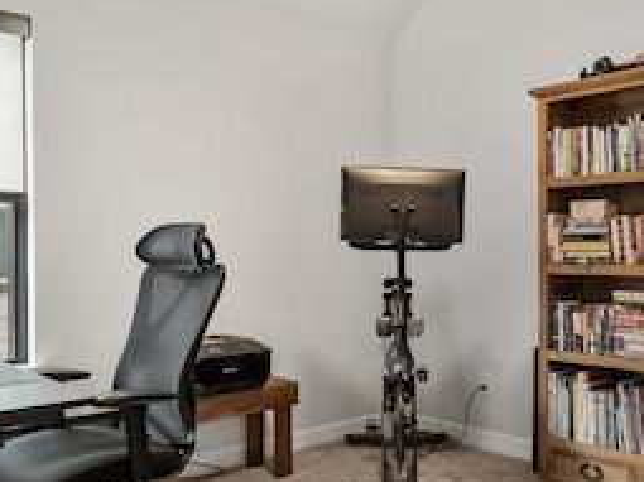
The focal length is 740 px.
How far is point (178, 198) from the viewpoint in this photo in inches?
152

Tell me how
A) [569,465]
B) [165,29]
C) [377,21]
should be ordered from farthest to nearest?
[377,21] > [165,29] > [569,465]

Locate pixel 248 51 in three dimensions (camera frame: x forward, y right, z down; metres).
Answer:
(4.14, -0.37, -1.03)

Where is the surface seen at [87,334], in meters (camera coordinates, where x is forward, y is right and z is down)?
(3.58, -1.06, 0.44)

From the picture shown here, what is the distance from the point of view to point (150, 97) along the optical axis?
149 inches

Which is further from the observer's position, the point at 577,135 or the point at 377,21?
the point at 377,21

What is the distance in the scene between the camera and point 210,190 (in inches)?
157

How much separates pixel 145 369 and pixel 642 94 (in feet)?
8.21

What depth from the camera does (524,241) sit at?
390 centimetres

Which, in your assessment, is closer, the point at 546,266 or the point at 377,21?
the point at 546,266

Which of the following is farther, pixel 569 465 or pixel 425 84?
pixel 425 84

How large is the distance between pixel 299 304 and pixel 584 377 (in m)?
1.72

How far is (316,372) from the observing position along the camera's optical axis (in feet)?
14.2

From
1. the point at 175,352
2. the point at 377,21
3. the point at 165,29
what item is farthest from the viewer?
the point at 377,21

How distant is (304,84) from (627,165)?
6.49 ft

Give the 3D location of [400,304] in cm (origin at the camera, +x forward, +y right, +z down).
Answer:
(340, 38, 30)

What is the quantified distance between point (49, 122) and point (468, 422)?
269cm

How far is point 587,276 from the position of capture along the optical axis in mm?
3549

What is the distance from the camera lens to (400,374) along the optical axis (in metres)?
3.36

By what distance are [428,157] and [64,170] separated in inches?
80.1

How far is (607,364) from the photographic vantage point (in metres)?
3.08

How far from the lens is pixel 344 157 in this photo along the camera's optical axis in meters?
4.51

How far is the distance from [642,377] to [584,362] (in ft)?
1.07
